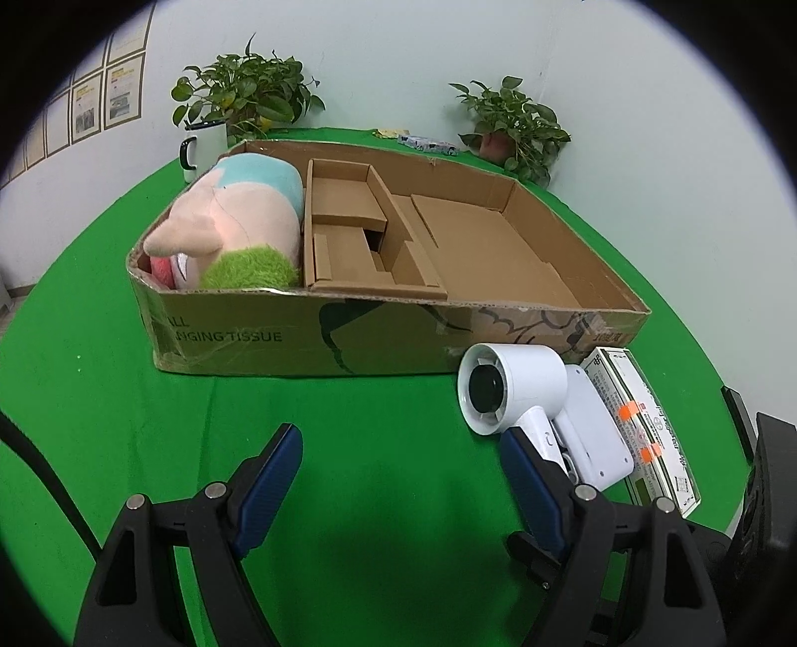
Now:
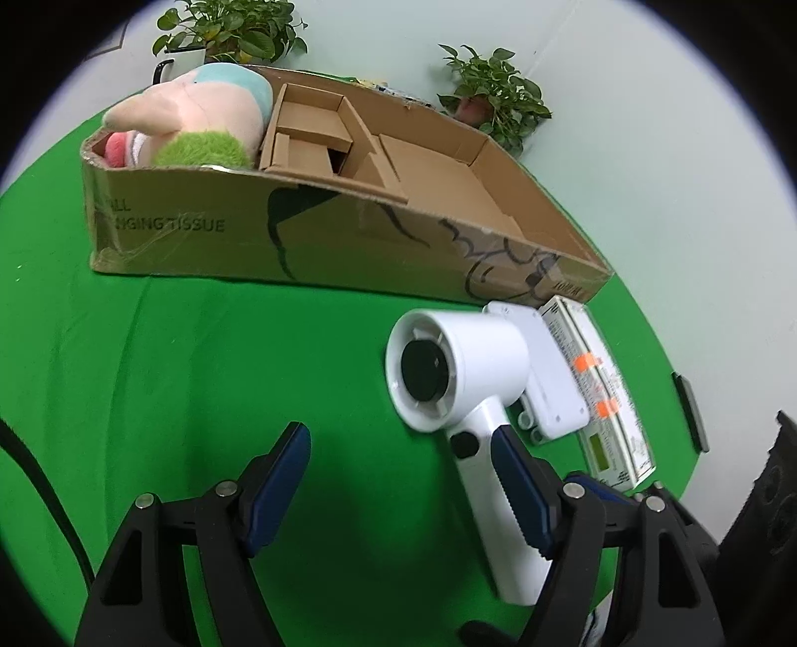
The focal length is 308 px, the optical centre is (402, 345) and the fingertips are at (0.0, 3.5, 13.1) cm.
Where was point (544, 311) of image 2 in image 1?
[587, 365]
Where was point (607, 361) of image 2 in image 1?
[651, 404]
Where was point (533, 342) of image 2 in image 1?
[576, 399]
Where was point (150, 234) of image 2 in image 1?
[212, 345]
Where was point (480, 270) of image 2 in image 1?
[523, 341]
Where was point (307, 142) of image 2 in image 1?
[343, 226]
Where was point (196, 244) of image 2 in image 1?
[256, 351]
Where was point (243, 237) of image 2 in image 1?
[300, 344]
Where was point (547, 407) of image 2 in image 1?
[590, 465]
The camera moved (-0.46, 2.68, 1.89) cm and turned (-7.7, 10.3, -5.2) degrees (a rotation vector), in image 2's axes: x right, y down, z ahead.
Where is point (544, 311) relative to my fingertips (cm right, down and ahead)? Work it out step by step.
Same point in image 1: (587, 365)
Lens distortion: too large to triangulate
Depth: about 26.0 cm
Right of the camera: about 13.1 cm
Down from the camera: about -3.1 cm
Offset = (right, down, depth) - fingertips = (13.1, -3.1, 26.0) - (0.0, 3.5, 13.1) = (13.1, -6.6, 12.9) cm
Would the fingertips close on that exact spot? no
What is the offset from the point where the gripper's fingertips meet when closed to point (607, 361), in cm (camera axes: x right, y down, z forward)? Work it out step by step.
Same point in image 1: (651, 404)
Lens distortion: too large to triangulate
Depth: about 23.2 cm
Right of the camera: about 18.5 cm
Down from the camera: about 1.4 cm
Offset = (right, down, depth) - fingertips = (18.5, 1.4, 23.2) - (0.0, 3.5, 13.1) = (18.5, -2.1, 10.1) cm
Would the fingertips close on that exact spot? no
